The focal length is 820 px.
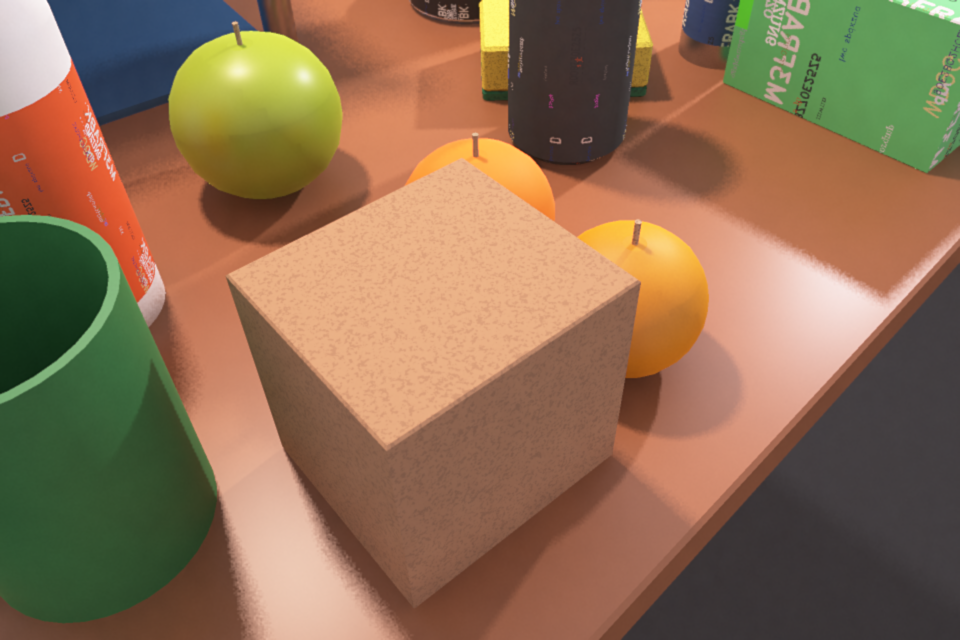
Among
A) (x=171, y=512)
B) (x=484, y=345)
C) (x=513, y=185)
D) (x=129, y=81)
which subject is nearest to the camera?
(x=484, y=345)

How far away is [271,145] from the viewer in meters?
0.37

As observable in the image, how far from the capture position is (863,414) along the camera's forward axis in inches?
53.95

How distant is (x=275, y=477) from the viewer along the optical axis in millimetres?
301

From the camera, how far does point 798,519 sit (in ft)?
4.06

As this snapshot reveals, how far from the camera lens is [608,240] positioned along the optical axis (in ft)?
1.00

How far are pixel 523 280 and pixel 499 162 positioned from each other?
0.10 m

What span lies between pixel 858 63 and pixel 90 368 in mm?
387

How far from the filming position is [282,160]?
0.38m

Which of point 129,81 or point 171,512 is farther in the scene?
point 129,81

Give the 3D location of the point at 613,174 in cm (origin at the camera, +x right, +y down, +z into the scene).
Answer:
(6.9, -7.6, 42.6)

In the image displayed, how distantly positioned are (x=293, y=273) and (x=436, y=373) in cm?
6.0

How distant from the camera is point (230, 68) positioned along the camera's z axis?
1.196 feet

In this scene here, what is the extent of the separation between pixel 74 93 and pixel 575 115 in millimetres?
223

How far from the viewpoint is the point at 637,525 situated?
0.934 ft

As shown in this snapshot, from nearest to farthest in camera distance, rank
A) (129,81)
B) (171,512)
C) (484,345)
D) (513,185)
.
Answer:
(484,345), (171,512), (513,185), (129,81)

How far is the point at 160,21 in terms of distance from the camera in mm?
545

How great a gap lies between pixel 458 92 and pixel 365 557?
30.0 centimetres

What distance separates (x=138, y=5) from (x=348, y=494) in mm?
450

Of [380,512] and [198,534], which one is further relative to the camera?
[198,534]

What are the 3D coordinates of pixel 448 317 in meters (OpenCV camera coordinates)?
(-0.009, -0.001, 0.231)

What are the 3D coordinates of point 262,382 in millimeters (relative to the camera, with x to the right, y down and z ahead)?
(-75, 21, 280)

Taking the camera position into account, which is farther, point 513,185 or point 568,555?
point 513,185
